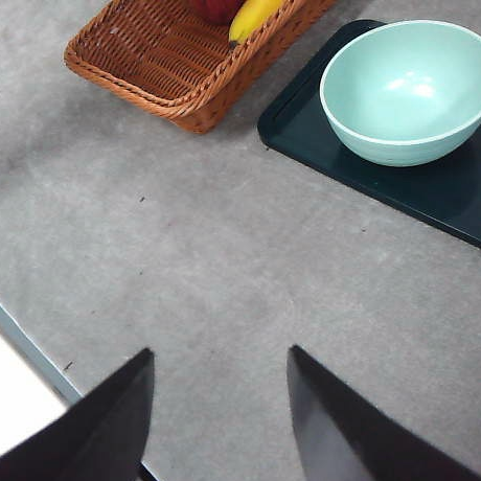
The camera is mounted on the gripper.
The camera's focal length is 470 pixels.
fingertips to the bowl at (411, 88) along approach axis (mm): 304
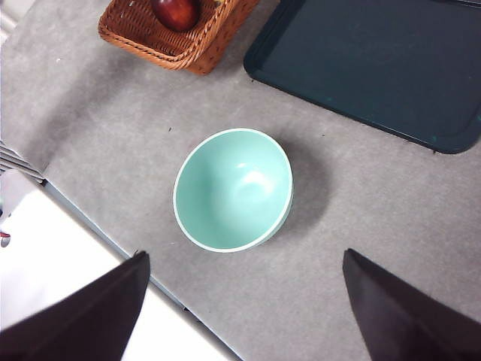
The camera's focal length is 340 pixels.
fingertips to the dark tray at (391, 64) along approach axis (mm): 264
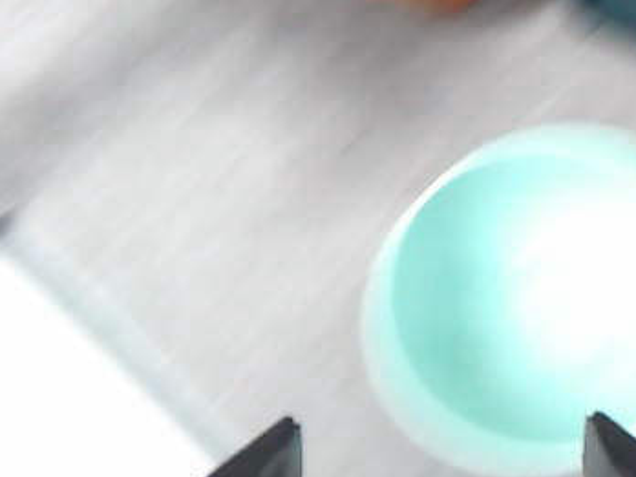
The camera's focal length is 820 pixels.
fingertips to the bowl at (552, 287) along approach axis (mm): 203
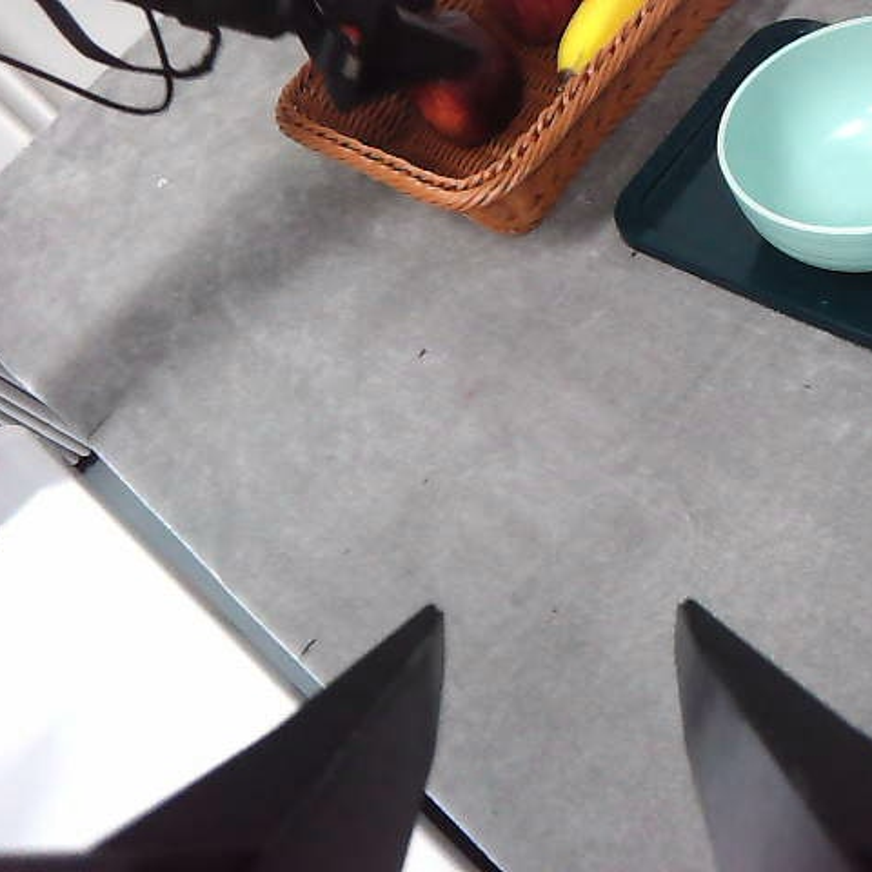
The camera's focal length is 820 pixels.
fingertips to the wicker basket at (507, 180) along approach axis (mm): 303
